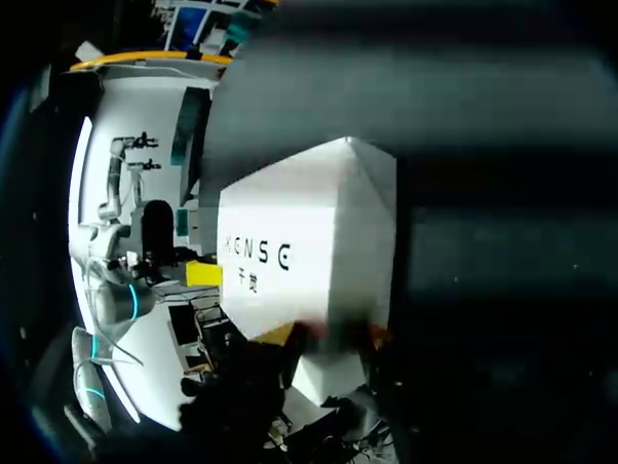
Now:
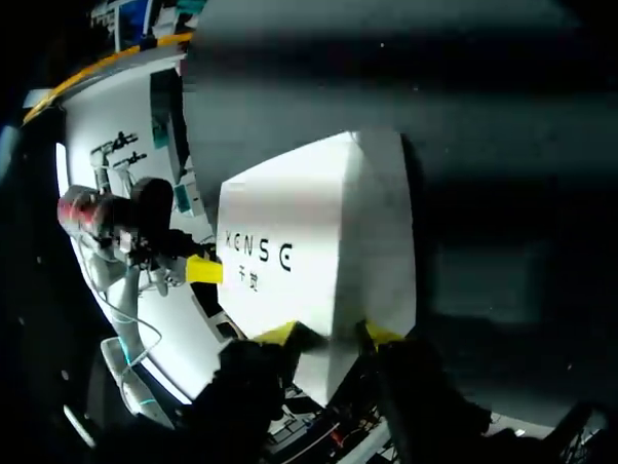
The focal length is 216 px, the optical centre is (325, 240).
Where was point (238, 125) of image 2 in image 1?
[250, 138]
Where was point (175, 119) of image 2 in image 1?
[195, 141]
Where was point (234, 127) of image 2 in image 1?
[246, 140]
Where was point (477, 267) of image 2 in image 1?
[466, 247]
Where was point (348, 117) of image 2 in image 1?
[344, 118]
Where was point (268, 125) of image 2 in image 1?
[276, 135]
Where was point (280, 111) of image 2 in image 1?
[289, 120]
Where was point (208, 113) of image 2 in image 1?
[227, 129]
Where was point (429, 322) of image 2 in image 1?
[410, 335]
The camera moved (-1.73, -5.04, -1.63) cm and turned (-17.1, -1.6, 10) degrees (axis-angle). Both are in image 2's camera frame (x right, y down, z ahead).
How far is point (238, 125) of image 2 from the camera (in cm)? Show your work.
In image 1: (250, 138)
Lens distortion: too large to triangulate
Depth ≈ 24.7 cm
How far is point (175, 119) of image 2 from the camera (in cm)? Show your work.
In image 1: (195, 141)
Lens distortion: too large to triangulate
Depth ≈ 86.0 cm
